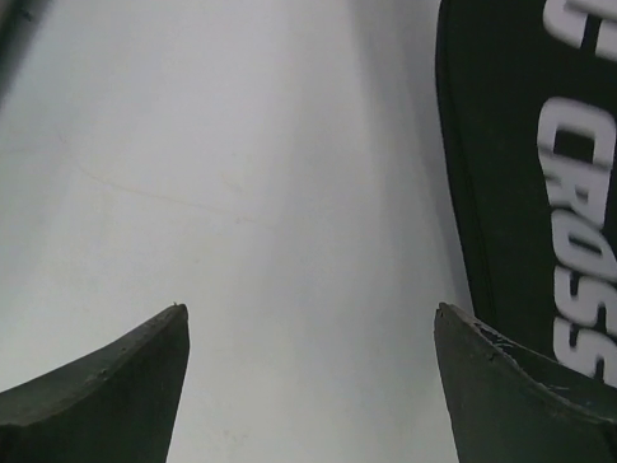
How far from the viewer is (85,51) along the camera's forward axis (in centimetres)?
35.3

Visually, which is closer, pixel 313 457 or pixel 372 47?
pixel 313 457

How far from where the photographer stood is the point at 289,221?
40.3cm

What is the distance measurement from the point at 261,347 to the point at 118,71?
224 mm

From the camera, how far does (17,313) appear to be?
0.299 meters

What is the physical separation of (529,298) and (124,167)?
1.093 feet

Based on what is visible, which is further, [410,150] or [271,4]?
[410,150]

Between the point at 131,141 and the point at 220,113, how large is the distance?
0.243ft

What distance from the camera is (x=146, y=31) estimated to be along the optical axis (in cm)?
37.9

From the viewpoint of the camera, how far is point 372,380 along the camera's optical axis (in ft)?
1.347

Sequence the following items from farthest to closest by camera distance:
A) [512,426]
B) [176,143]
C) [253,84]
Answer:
[253,84]
[176,143]
[512,426]

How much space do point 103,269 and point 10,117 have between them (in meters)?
0.111

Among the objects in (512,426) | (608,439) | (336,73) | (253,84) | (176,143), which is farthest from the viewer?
(336,73)

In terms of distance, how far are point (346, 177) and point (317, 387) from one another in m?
0.182

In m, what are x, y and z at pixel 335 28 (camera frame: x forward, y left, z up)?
(0.473, -0.025, 0.191)

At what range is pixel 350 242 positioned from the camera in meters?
0.430

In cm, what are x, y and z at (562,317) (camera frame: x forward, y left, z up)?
(38.9, -20.4, -6.8)

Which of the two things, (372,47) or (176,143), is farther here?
(372,47)

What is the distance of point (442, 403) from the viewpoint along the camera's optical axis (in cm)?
44.3

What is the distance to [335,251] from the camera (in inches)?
16.51

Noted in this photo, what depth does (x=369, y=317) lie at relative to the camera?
422 mm

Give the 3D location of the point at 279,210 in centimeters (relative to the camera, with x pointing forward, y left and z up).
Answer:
(40.1, 2.3, 1.7)

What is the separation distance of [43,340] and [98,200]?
0.096 m
